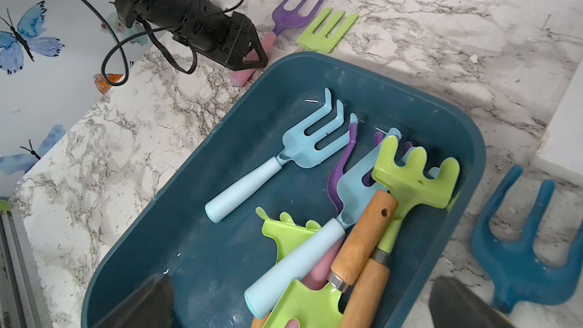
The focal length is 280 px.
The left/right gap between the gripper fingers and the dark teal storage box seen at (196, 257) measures 116 mm to the left.
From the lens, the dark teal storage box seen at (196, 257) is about 326 mm away.
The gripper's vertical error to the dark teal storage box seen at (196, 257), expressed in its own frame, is 174 mm down.
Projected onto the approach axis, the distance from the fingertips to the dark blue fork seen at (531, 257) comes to 98 mm.
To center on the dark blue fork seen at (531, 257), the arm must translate right.
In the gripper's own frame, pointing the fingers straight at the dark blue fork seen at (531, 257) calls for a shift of 189 mm to the right and 91 mm down.
